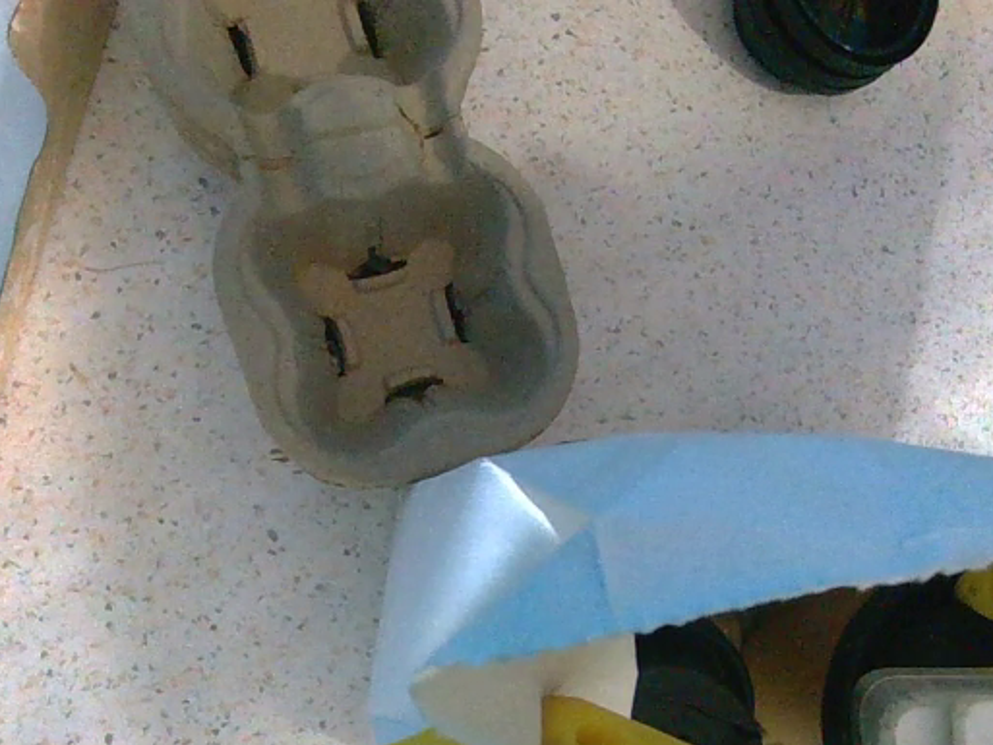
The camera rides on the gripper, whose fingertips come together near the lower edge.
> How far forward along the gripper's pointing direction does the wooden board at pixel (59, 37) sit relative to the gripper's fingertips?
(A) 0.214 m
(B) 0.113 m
(A) 0.214 m
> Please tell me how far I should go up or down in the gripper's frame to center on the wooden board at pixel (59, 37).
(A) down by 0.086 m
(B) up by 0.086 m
(B) up by 0.086 m
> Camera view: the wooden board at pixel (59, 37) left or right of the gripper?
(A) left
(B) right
(A) left
